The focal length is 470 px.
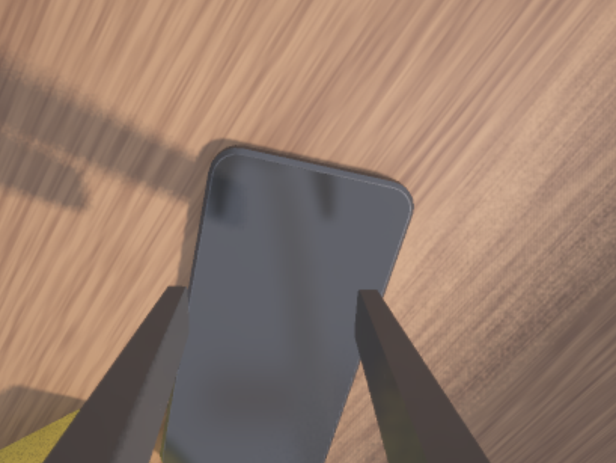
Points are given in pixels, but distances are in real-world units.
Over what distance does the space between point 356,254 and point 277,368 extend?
0.196 feet

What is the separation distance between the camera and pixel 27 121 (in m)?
0.16

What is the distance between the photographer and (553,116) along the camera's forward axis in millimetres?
171

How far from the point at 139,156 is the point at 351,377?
12.2cm

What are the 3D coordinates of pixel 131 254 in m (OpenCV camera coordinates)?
(-0.069, 0.009, 0.180)

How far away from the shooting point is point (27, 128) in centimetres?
16.0

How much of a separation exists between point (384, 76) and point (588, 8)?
0.07m

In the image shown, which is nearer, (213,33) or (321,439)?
(213,33)

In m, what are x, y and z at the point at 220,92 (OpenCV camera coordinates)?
(-0.030, -0.047, 0.160)

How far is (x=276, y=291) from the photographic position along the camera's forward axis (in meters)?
0.18

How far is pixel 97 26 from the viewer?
0.492ft

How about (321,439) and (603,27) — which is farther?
(321,439)

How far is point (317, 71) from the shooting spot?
160 millimetres

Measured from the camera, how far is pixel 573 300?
0.20 m

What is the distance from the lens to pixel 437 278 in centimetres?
19.2

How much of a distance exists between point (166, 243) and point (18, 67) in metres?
0.08
